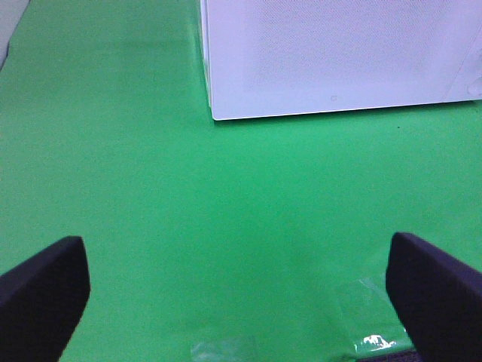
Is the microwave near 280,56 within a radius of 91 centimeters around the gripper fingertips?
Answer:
yes
